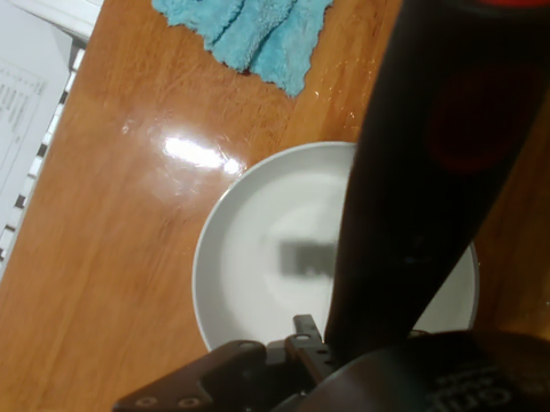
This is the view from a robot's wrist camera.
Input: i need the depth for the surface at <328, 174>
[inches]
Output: The depth is 15.1 inches.
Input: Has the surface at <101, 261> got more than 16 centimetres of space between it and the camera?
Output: yes
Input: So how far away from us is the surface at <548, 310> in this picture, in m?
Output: Roughly 0.419 metres.
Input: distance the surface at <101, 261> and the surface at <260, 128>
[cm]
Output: Around 16.5 centimetres.
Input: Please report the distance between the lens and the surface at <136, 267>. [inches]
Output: About 16.1 inches from the camera.
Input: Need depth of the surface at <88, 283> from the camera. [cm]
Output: Roughly 40.9 centimetres.
